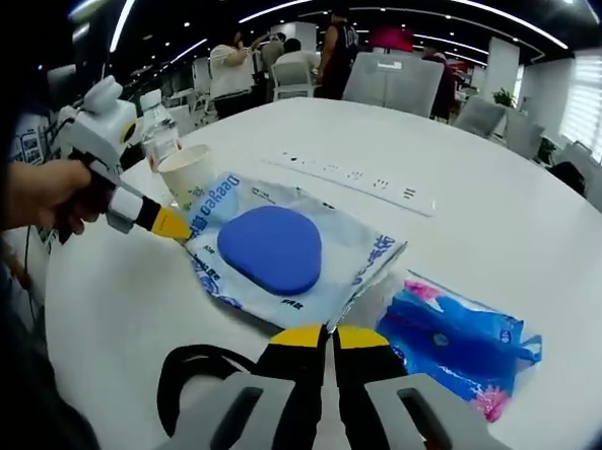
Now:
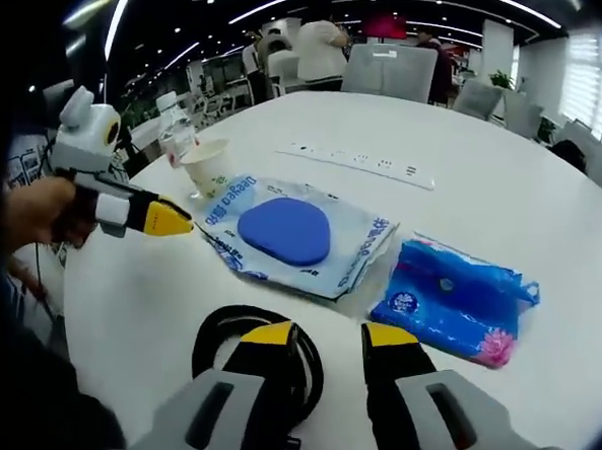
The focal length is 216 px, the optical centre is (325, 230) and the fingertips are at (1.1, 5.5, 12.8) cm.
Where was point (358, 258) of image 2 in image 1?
[350, 288]
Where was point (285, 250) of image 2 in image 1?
[267, 274]
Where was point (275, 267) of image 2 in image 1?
[253, 294]
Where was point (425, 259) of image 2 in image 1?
[419, 314]
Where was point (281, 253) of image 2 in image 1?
[261, 278]
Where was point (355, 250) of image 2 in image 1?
[350, 278]
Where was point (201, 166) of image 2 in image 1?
[179, 175]
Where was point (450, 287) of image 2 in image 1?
[444, 343]
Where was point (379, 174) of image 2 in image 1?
[374, 196]
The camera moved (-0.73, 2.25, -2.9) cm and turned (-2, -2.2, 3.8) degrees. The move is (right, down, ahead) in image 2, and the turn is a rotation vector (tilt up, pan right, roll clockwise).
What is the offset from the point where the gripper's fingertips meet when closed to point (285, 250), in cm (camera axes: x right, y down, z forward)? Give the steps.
Same point in image 1: (267, 274)
Lens distortion: too large to triangulate
Estimated depth ≈ 20.6 cm
Right of the camera = (x − centre x) × depth / focal length = (285 − 325) × 20.6 / 216 = -3.8 cm
Down from the camera = (y − centre y) × depth / focal length = (250 − 230) × 20.6 / 216 = 1.9 cm
Offset = (right, down, depth) − fingertips = (-3.8, 1.9, 20.6) − (1.1, 5.5, 12.8) = (-4.9, -3.6, 7.8) cm
Between the fingers? no
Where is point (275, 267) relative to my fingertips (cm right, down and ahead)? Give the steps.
Same point in image 1: (253, 294)
Lens distortion: too large to triangulate
Estimated depth ≈ 20.0 cm
Right of the camera ≈ -4.8 cm
Down from the camera ≈ 3.5 cm
Offset = (right, down, depth) − fingertips = (-4.8, 3.5, 20.0) − (1.1, 5.5, 12.8) = (-5.9, -2.0, 7.2) cm
Between the fingers? no
